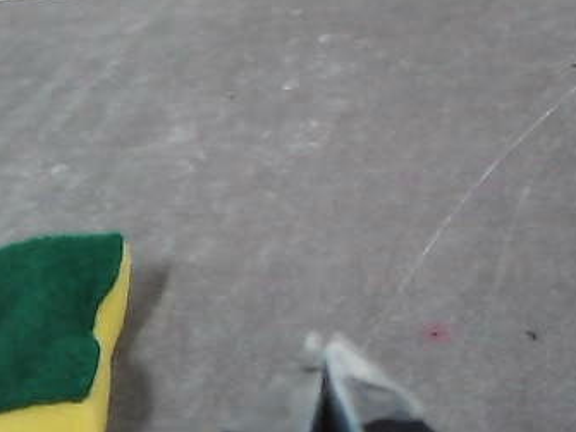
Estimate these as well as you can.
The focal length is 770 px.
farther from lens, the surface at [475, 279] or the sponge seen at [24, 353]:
The surface at [475, 279]
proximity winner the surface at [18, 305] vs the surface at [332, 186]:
The surface at [18, 305]
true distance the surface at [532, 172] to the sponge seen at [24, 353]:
0.26 m
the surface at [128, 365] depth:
0.32 m
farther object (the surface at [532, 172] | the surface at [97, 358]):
The surface at [532, 172]
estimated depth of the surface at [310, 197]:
0.41 m
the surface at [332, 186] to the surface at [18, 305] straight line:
0.17 m
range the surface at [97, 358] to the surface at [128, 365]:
0.04 m
